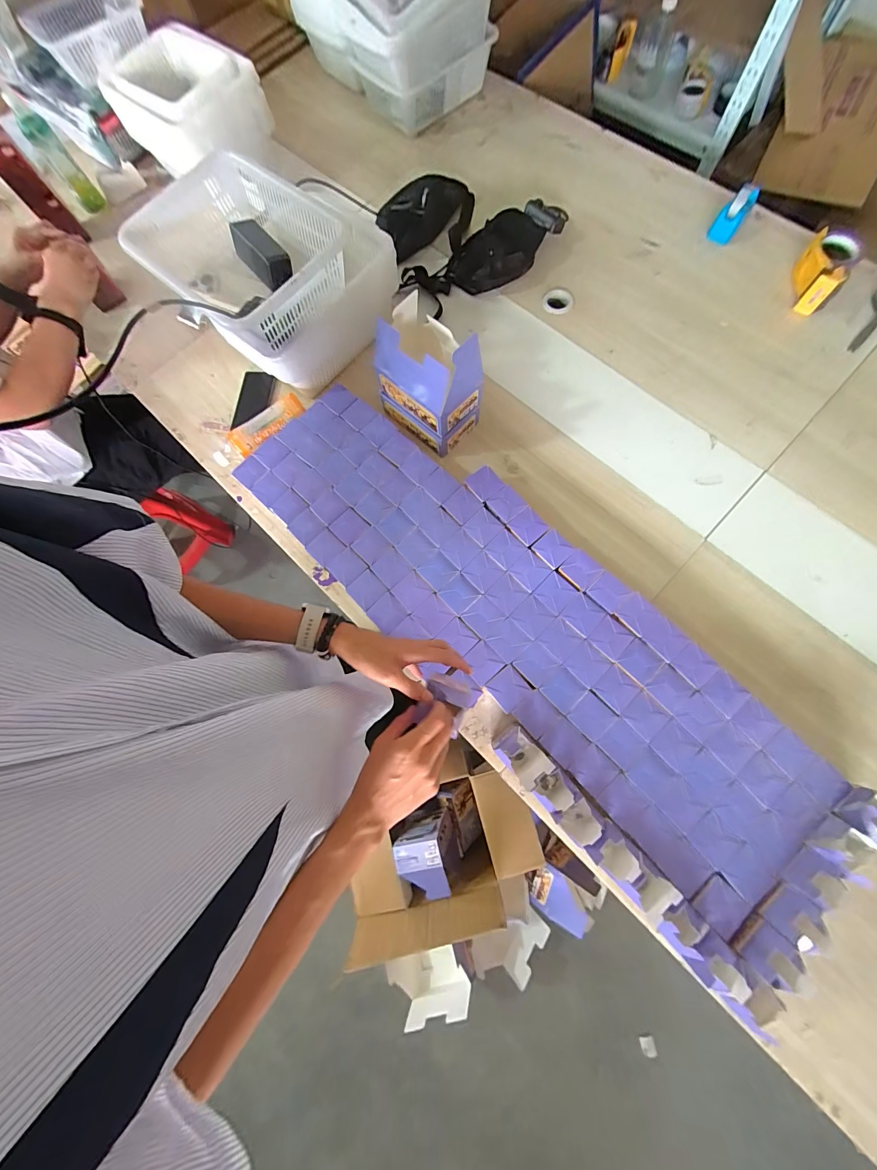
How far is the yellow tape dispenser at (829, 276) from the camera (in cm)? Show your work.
Opposite edges: (851, 234), (793, 312)
Physical size: about 21.2 cm
Size in pixels = sqrt((851 - 793)^2 + (312 - 234)^2) = 97 px
Focal length: about 370 px
Distance from the camera = focal length * physical size / size in pixels = 370 * 21.2 / 97 = 80.9 cm
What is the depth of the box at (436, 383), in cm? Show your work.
Opposite edges: (376, 331), (479, 413)
Physical size: about 25.7 cm
Size in pixels = sqrt((479 - 376)^2 + (413 - 331)^2) = 132 px
Distance from the camera = focal length * physical size / size in pixels = 370 * 25.7 / 132 = 72.0 cm
